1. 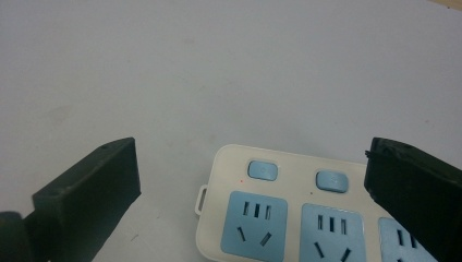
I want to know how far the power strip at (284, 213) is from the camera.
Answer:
about 13.5 cm
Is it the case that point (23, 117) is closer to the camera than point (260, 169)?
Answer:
no
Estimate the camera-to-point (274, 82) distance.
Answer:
about 22.6 cm
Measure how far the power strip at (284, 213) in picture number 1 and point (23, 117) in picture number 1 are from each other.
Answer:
about 24.1 cm
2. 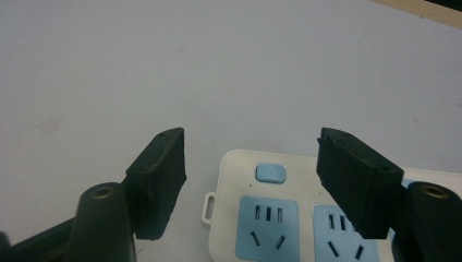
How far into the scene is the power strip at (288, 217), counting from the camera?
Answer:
about 13.5 cm
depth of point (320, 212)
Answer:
about 13.7 cm
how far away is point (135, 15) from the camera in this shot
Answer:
about 30.1 cm
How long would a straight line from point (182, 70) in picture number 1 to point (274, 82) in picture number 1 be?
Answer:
about 9.2 cm
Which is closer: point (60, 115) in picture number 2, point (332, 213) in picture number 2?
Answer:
point (332, 213) in picture number 2
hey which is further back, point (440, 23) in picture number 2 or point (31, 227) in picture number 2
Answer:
point (440, 23) in picture number 2
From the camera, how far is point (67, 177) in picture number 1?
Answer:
about 6.3 cm
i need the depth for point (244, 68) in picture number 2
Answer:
about 24.7 cm
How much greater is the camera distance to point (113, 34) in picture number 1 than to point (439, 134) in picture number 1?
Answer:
about 8.0 cm
